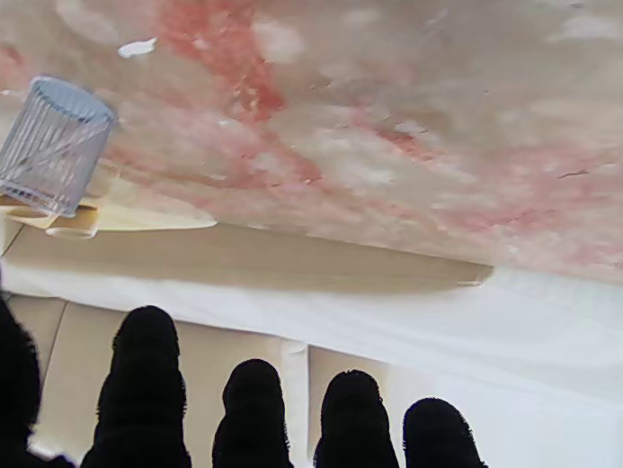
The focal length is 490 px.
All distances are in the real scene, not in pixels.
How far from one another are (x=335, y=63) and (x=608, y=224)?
24.9 cm

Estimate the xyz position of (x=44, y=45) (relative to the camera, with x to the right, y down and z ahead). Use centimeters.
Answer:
(-20.1, -14.3, 34.8)

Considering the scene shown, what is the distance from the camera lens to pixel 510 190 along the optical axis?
388mm

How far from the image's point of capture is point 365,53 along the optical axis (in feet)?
0.91

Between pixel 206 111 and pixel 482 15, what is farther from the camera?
pixel 206 111

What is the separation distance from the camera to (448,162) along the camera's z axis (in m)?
0.37

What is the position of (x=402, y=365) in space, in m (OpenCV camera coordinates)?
(0.093, 0.141, 0.540)

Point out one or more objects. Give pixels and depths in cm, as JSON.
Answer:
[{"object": "holder", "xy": [53, 147], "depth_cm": 42.9}]

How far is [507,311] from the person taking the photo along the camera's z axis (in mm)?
541

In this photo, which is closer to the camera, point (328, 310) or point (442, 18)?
point (442, 18)

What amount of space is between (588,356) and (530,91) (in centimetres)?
32.8

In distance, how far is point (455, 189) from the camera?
41.0 centimetres

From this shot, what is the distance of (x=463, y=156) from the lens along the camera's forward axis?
1.169 ft

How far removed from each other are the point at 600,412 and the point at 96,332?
24.83 inches

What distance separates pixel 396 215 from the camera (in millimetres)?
497

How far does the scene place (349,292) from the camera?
594mm

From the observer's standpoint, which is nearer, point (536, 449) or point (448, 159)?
point (448, 159)

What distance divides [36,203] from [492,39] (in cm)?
38.7
